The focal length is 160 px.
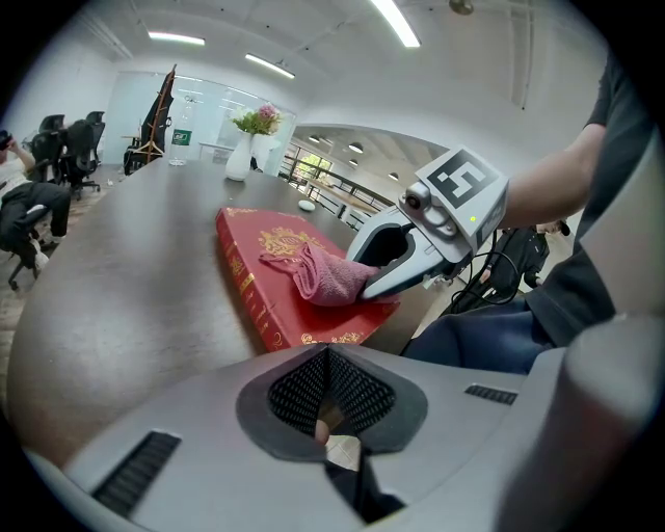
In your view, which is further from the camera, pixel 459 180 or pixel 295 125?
pixel 295 125

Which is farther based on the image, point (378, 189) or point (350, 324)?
point (378, 189)

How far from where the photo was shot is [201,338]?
0.110 metres

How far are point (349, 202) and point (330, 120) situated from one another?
9.982 ft

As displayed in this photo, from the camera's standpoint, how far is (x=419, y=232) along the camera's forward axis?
0.154 m

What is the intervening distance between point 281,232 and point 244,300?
0.133 meters

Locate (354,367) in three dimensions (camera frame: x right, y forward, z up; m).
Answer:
(0.014, 0.078, -0.057)

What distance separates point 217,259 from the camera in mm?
193

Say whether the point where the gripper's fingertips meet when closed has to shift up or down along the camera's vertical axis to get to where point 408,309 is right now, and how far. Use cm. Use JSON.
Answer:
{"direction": "down", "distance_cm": 4.1}

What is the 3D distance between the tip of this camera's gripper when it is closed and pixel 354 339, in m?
0.026

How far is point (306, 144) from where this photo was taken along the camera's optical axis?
177.36 inches

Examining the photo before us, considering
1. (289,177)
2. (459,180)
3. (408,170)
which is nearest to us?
(459,180)

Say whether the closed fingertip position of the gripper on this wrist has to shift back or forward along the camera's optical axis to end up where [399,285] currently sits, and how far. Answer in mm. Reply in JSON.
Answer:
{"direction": "forward", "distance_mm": 40}

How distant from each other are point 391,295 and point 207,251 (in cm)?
25.9

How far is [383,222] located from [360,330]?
125 mm

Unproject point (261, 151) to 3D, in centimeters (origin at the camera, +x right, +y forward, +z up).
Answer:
(-214.5, 406.7, 359.3)

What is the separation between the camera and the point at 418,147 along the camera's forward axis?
2592 mm

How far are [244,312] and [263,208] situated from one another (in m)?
0.358

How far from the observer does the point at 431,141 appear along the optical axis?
5.790 feet

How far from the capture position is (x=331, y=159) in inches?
185.77

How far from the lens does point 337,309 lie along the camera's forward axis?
0.153 m

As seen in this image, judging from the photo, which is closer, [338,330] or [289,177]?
[338,330]

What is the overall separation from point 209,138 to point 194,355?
4976 mm

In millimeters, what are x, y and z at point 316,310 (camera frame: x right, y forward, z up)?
(-12, 141, -42)

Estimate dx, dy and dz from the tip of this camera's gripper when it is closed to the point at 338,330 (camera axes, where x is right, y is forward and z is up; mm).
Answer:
(0, 20, -4)

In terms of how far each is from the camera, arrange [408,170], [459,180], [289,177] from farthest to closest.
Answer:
[289,177] → [408,170] → [459,180]

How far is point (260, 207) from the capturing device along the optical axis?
1.371 feet
